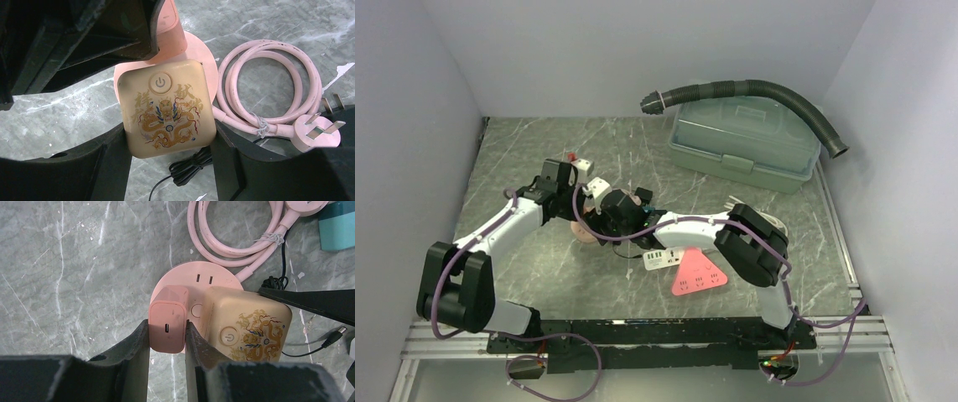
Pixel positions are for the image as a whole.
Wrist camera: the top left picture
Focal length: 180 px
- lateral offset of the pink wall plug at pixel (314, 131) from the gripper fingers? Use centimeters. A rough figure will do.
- right: 13 centimeters
